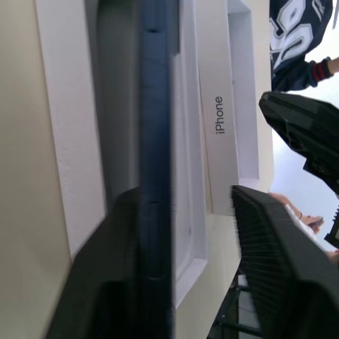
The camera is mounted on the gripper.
From the camera, how far is the spot at pixel (72, 61)? No need to be exact. Tell me briefly.
0.11 metres, roughly.

From the camera, how far is the phone at (154, 141)? No need to be exact. Tell me briefly.
0.08 metres, roughly.

From the camera, how far is the spot at pixel (54, 192)? No need to be exact. Tell me briefly.
0.11 metres, roughly.

From the camera, how far is the spot at pixel (212, 76)? No need to be exact. Tell me briefly.
0.24 metres, roughly.

From the camera, how far is the spot at pixel (56, 226)? No need to be exact. Tell me briefly.
0.11 metres, roughly.

From the camera, how far is the spot at pixel (265, 228)? No need to be exact. Tell me briefly.
0.07 metres, roughly.

